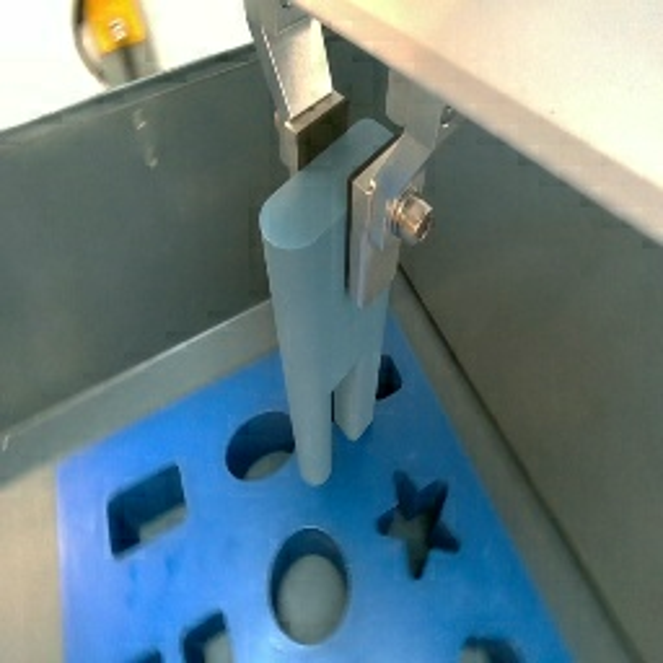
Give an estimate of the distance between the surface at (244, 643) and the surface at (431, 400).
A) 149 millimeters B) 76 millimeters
A) 149 millimeters
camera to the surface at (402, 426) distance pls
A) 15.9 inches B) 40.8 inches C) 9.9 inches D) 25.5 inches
C) 9.9 inches
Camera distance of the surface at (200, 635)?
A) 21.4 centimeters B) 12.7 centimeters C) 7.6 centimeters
A) 21.4 centimeters
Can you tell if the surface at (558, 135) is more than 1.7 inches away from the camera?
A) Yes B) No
A) Yes
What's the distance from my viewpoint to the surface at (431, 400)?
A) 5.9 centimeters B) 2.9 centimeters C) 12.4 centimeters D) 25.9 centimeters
D) 25.9 centimeters
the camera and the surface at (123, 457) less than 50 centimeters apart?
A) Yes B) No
A) Yes
